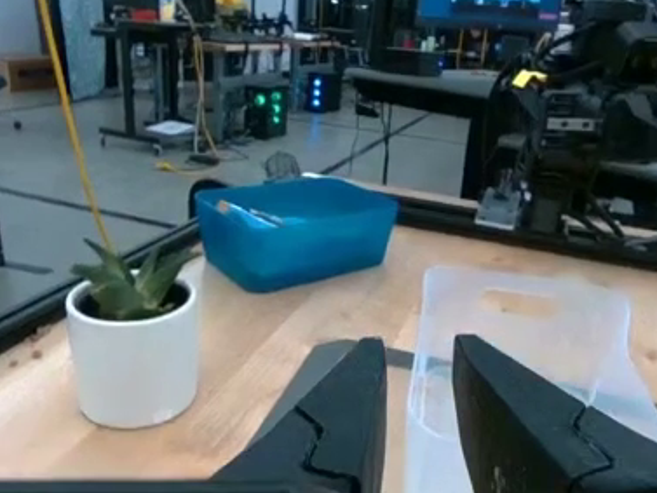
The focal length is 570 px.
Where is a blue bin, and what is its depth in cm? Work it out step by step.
Location: (330, 239)
Endpoints: (204, 245), (392, 223)
Size in the image = √((392 - 204)² + (245 - 223)²) = 189 px
Real size ≈ 19.5 cm
Depth = focal length × real size / size in the image = 570 × 19.5 / 189 = 58.8 cm
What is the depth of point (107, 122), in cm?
393.7
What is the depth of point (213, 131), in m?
3.730
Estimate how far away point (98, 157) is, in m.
3.478
